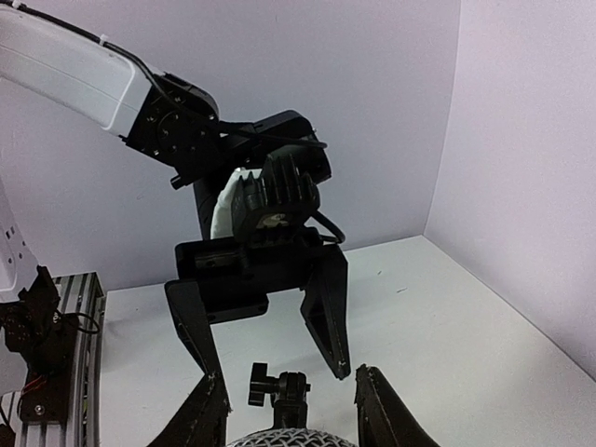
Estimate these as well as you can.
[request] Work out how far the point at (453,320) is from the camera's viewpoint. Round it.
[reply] The camera is 49 centimetres from the point at (453,320).
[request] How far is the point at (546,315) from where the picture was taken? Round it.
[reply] It's about 45 centimetres away.
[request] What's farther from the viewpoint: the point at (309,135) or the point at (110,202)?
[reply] The point at (110,202), it's more distant.
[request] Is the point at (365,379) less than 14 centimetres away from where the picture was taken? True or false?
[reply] true
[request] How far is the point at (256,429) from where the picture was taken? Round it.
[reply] 32 centimetres, roughly.
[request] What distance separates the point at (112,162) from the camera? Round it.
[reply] Depth: 44 centimetres.
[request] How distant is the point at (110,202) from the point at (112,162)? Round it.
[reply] Close to 7 centimetres.
